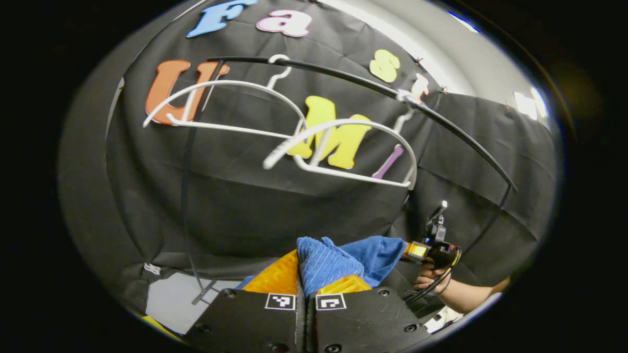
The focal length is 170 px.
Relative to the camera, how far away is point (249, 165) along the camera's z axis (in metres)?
0.581

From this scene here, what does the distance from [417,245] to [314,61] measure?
32.11 inches

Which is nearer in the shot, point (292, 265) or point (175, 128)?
point (292, 265)

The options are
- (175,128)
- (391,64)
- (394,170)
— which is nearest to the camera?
(175,128)

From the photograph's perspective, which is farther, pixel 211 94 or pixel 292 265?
pixel 211 94

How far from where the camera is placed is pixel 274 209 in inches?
27.14

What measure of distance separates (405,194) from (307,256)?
0.997 m

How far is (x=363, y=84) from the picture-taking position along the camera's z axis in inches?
8.51

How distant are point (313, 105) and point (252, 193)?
451mm

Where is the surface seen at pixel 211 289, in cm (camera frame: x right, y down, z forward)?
(-58.7, 75.0, 60.8)

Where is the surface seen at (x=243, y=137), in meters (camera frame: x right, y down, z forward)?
(-0.247, -0.156, 0.539)

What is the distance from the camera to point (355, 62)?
0.547 m

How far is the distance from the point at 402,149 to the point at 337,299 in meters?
0.965

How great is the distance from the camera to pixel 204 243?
2.027ft

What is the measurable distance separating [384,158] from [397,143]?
5.23 inches

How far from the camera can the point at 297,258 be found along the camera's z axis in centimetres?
11.3

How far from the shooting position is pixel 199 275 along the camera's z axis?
2.130 feet

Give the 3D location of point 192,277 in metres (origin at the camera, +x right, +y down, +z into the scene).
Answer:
(-0.682, 0.656, 0.581)

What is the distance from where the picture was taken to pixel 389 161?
85.9 centimetres

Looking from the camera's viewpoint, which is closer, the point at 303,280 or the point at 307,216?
the point at 303,280

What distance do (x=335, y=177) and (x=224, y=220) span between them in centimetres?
54.0

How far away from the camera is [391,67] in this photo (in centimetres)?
60.2

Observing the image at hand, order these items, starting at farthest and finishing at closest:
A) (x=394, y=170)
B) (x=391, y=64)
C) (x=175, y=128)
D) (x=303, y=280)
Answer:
(x=394, y=170)
(x=391, y=64)
(x=175, y=128)
(x=303, y=280)
